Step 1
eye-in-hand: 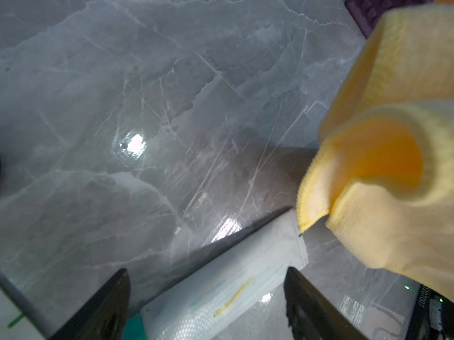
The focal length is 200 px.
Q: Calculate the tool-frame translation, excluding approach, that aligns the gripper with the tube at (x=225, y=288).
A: 1.1 cm right and 3.4 cm down
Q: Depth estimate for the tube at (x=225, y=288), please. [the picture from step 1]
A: Roughly 12.6 cm
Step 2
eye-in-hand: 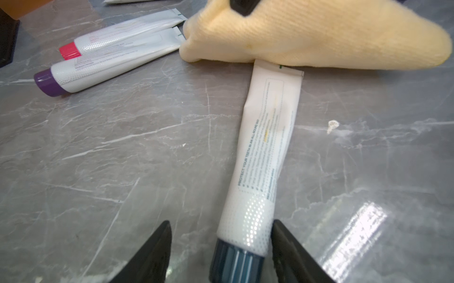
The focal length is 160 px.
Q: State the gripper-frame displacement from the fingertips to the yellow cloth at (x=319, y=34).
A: 6.8 cm right, 9.9 cm up and 6.8 cm forward
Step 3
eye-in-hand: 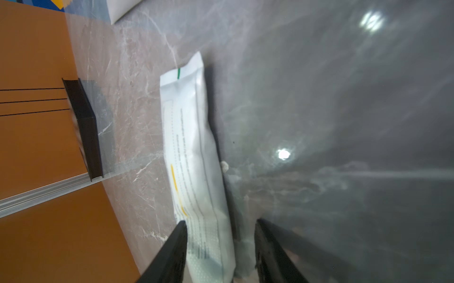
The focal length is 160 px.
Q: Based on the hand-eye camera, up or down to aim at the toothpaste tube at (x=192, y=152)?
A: Up
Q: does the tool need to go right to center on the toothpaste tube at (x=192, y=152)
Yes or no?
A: No
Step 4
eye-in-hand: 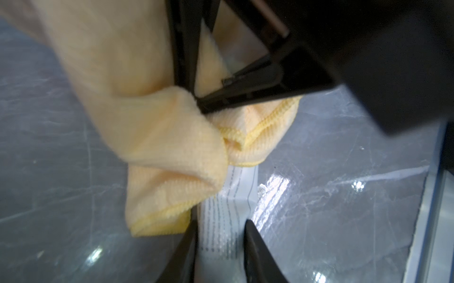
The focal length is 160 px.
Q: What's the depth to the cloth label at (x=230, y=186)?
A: Roughly 8.7 cm
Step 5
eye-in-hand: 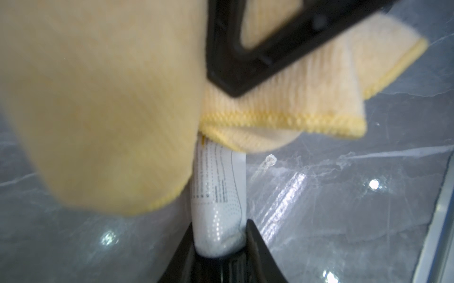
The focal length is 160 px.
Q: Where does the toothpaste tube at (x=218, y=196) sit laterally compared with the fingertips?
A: 0.2 cm left
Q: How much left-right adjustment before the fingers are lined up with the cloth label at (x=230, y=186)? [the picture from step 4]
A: 0.5 cm right
